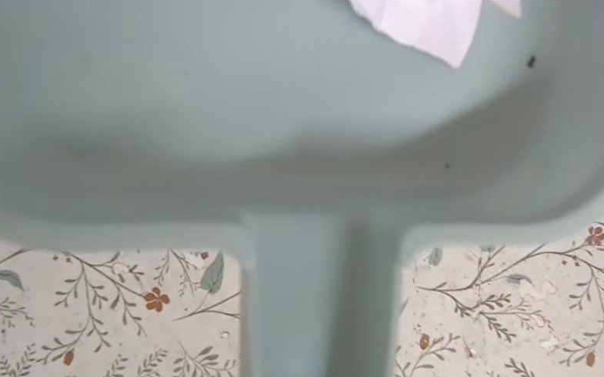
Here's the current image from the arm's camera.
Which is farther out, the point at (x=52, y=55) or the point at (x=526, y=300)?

The point at (x=526, y=300)

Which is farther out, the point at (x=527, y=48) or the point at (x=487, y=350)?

The point at (x=487, y=350)

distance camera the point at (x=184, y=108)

9.0 centimeters

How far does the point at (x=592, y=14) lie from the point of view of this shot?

9.3 centimeters

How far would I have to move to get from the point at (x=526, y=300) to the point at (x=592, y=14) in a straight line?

38.0 centimeters

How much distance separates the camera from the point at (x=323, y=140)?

9.5 centimeters

